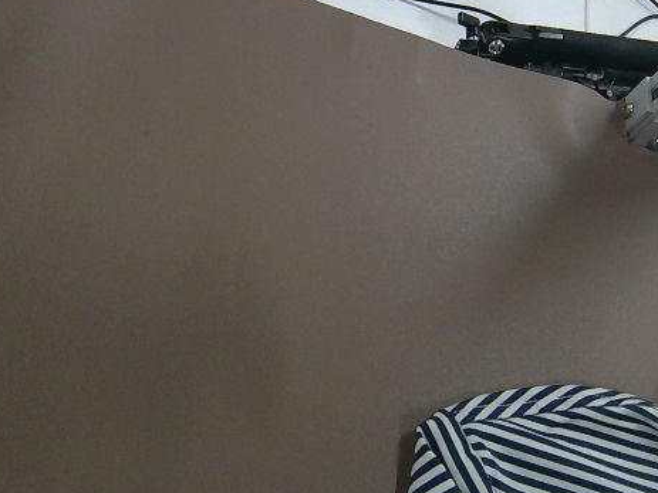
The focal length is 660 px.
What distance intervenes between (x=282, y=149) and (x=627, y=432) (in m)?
0.21

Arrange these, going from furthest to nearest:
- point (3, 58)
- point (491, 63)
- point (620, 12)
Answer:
1. point (620, 12)
2. point (491, 63)
3. point (3, 58)

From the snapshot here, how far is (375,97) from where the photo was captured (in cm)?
34.7

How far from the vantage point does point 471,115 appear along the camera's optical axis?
357 millimetres

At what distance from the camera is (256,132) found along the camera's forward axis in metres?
0.32

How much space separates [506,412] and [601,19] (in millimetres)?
452

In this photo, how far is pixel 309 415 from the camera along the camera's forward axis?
267mm

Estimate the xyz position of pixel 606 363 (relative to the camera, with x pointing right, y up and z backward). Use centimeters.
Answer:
(13.3, -5.6, -31.0)

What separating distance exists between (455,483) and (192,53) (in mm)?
234

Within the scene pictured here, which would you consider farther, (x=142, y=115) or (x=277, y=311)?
(x=142, y=115)

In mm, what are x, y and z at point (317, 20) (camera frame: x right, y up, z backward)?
(-6, 123, -361)

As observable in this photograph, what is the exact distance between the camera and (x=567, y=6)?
1.928ft

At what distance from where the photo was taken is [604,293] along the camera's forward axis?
32.7cm

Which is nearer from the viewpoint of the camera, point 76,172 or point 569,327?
point 76,172

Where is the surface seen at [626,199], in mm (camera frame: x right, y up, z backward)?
(164, 26, -357)

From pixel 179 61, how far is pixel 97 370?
15.5 cm

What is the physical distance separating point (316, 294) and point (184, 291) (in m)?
0.06

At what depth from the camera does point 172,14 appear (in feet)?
1.11

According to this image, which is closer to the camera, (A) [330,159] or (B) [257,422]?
(B) [257,422]

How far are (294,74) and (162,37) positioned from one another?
67mm

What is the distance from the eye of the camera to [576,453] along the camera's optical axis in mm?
280

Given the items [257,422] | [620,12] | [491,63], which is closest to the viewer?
[257,422]

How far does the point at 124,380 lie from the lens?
0.844ft
